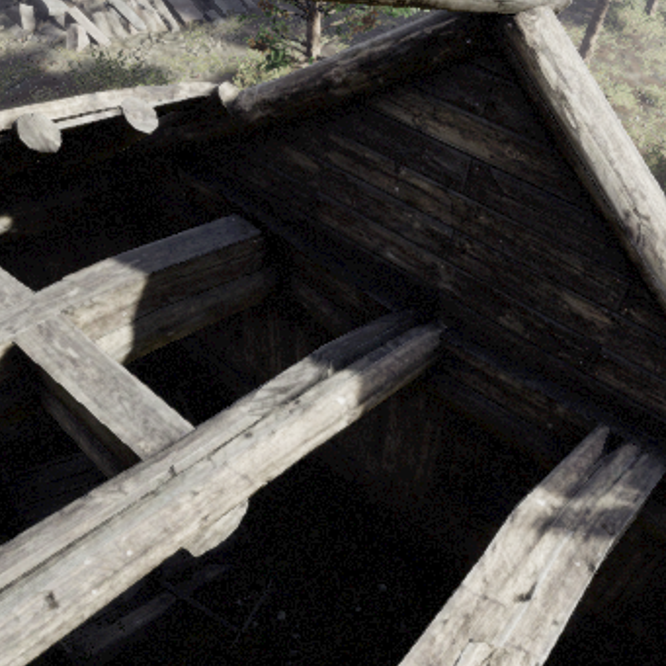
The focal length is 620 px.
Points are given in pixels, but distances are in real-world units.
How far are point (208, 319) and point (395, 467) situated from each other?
2725mm

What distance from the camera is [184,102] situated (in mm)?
6153

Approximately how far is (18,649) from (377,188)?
4068mm

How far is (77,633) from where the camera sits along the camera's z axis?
24.1 feet

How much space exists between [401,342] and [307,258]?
4.90 ft

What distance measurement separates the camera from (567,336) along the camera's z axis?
470cm

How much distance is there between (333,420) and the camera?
15.3 feet

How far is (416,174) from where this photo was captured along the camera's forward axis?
5.18 m

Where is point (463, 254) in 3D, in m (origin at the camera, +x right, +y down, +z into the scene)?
(1.12, -0.64, 5.13)

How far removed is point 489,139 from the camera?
461 cm

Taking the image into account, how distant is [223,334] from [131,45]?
1188cm

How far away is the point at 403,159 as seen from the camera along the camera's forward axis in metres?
5.22

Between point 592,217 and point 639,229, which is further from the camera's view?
point 592,217

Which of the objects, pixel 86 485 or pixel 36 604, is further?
pixel 86 485

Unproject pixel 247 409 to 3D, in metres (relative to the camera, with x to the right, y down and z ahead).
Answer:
(-0.56, 0.55, 4.56)

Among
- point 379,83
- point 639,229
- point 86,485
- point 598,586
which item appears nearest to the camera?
point 639,229

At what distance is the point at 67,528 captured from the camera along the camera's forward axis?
3.80 metres

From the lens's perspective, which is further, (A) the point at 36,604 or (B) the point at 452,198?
(B) the point at 452,198

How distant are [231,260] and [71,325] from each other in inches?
64.0

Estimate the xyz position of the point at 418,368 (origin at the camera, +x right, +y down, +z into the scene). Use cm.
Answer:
(77, 31, 530)

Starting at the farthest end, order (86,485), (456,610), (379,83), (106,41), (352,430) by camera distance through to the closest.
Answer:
(106,41) > (86,485) > (352,430) > (379,83) > (456,610)

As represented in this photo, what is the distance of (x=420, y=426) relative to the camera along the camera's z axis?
6.50m

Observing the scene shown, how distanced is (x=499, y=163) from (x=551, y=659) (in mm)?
5752
